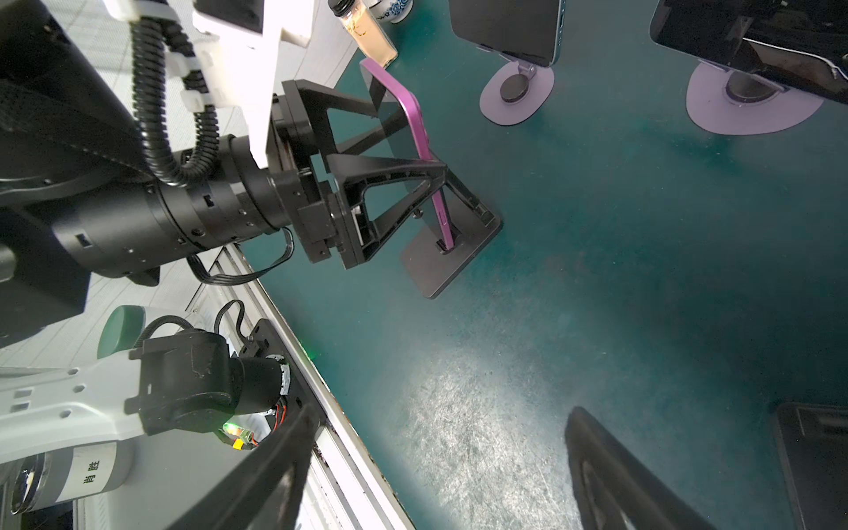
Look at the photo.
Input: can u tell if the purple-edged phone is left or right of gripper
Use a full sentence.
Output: Relative to the end effector, the purple-edged phone falls on the left.
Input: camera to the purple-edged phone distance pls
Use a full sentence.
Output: The estimated depth of the purple-edged phone from the camera is 6.8 in.
